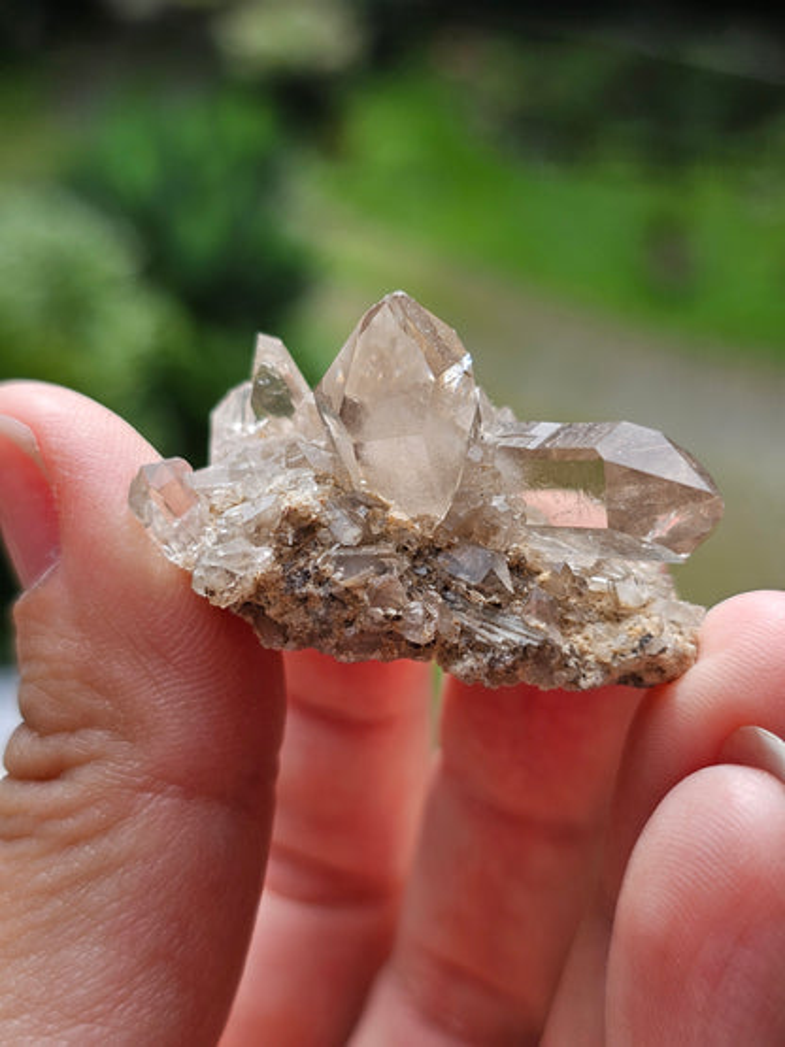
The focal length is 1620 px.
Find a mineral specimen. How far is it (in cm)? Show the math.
Location: (436, 517)
Edges: (148, 466), (702, 614)
Size in pixels = √((702 − 148)² + (614 − 466)²) = 573 px
Real size ≈ 4.2 cm
Distance from the camera = focal length × real size / size in pixels = 1620 × 4.2 / 573 = 11.9 cm
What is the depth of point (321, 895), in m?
0.150
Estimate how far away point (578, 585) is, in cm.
12.0
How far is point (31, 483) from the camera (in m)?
0.124
